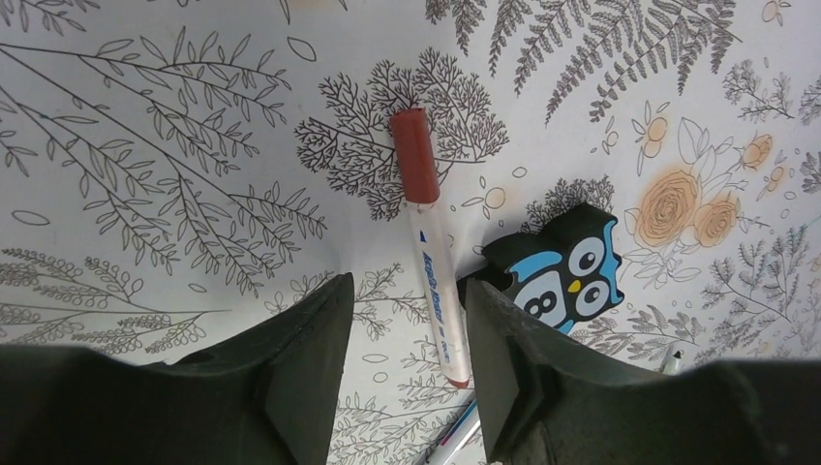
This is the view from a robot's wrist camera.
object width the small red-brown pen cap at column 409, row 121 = 0.5 inches
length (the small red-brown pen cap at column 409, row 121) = 1.2 inches
